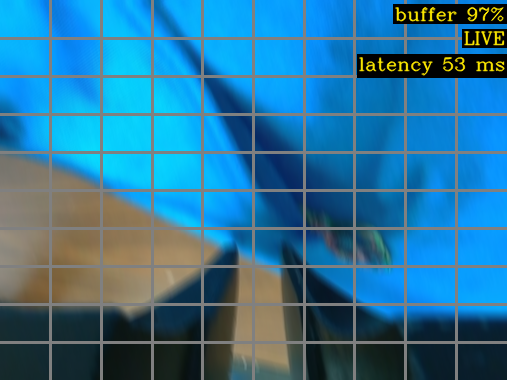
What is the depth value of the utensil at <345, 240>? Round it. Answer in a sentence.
It's roughly 0.14 m from the lens.
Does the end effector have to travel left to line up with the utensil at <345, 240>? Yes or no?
No.
